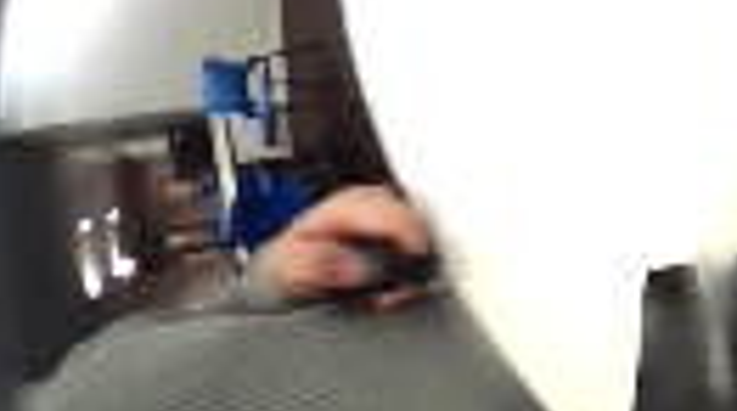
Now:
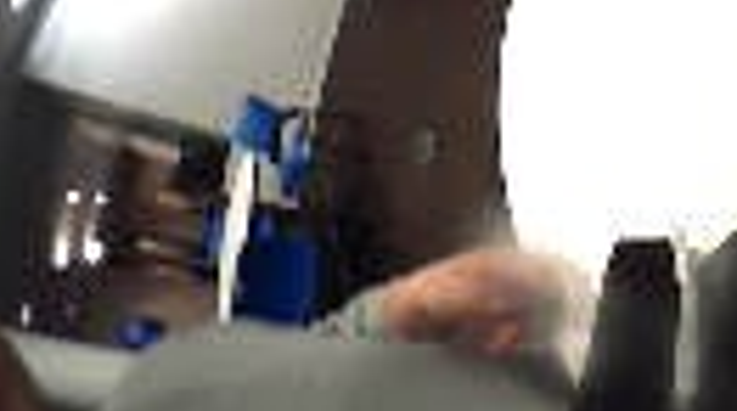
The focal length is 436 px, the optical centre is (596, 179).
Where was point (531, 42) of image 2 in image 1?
out of view
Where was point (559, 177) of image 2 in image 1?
[402, 31]
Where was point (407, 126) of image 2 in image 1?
hidden
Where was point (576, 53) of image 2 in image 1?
out of view
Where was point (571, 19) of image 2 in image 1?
out of view
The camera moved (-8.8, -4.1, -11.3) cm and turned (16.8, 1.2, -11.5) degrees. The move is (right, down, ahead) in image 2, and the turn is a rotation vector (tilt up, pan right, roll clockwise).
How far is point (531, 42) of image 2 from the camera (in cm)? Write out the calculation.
Same point in image 1: out of view, so can't triangulate
Depth ≈ 45.5 cm
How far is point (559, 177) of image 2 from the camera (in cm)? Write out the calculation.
Same point in image 1: (402, 31)
Lens distortion: too large to triangulate
Depth ≈ 40.1 cm
